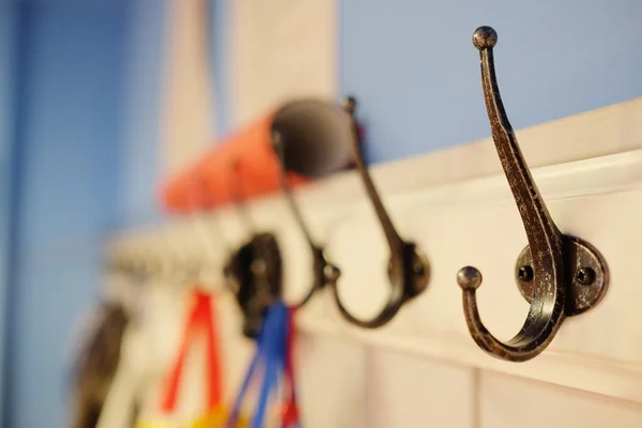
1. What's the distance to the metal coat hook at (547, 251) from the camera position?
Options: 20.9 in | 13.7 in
13.7 in
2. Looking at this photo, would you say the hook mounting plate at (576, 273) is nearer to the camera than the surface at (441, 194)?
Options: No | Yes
Yes
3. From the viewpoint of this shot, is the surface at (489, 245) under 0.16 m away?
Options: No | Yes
No
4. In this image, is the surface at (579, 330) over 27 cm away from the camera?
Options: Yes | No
Yes
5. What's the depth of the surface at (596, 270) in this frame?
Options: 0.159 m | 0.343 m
0.343 m
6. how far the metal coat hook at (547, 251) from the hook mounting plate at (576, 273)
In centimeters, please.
1.6 cm
